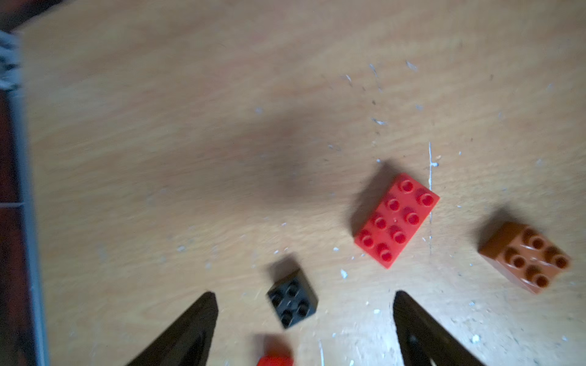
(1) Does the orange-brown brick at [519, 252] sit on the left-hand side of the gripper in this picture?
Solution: No
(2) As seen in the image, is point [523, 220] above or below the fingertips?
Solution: Above
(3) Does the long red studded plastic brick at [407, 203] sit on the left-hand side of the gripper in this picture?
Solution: No
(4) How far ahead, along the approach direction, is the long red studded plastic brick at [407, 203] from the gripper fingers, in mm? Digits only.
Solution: 69
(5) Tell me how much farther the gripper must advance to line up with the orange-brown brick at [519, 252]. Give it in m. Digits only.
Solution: 0.043
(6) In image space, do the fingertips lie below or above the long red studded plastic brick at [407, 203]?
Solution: Below
